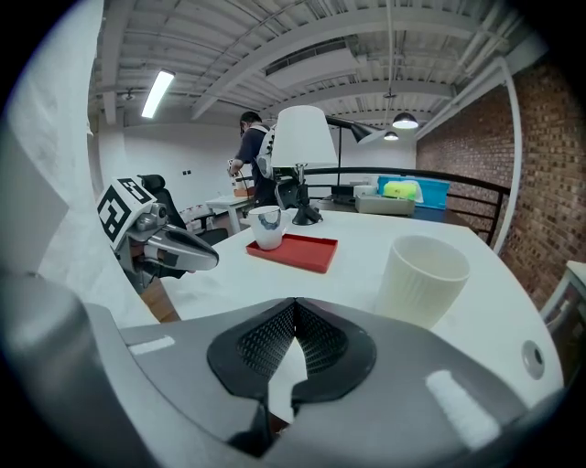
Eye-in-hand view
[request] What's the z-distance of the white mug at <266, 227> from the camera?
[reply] 29.4 centimetres from the camera.
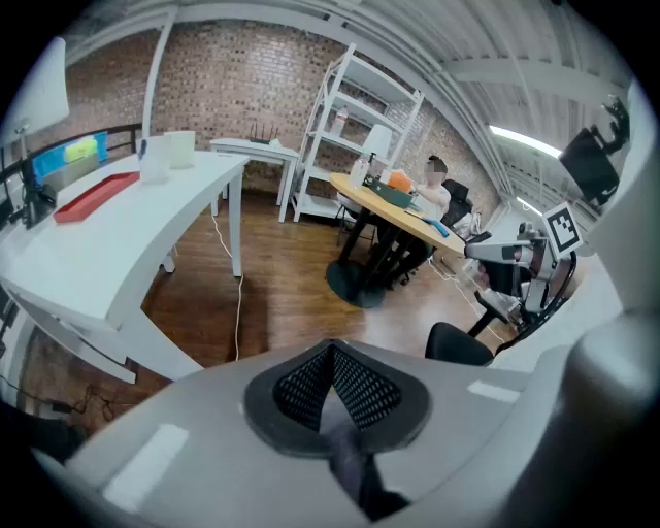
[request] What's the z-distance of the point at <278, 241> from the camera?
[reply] 148.0 centimetres from the camera.
